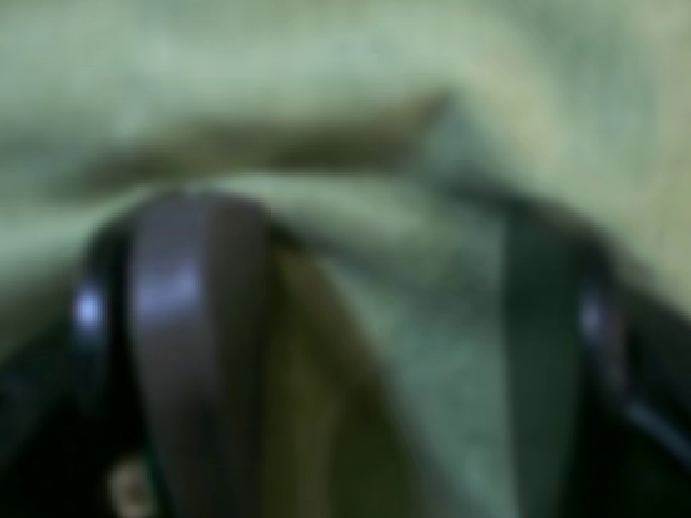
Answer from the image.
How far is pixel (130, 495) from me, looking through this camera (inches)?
about 3.6 in
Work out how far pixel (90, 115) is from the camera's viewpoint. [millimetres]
about 108 mm
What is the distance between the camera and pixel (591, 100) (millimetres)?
about 109 mm
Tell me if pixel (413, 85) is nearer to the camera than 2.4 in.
no
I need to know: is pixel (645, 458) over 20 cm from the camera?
no
